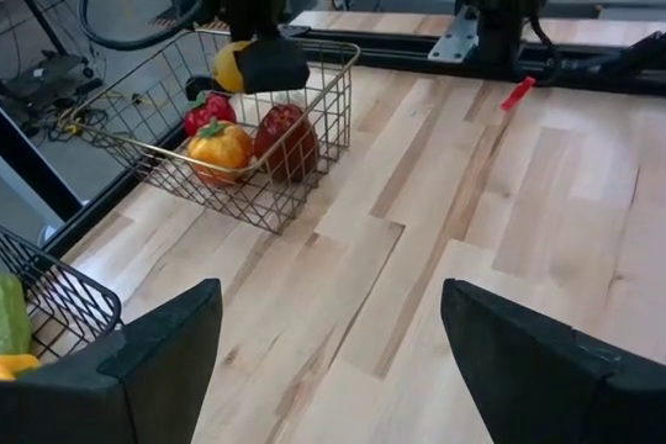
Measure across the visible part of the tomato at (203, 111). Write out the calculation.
Real span ≈ 6.6 cm
Edges: (184, 118), (229, 103)
Span in pixels = √((229 - 184)² + (118 - 103)²) = 47 px
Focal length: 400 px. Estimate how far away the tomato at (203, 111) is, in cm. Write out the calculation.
Distance = focal length × real span / span in pixels = 400 × 6.6 / 47 = 56.2 cm
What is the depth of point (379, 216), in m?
0.425
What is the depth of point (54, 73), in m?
2.890
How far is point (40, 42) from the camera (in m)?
3.374
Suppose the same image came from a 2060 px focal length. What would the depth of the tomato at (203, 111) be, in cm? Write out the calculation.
Distance = focal length × real span / span in pixels = 2060 × 6.6 / 47 = 289.3 cm
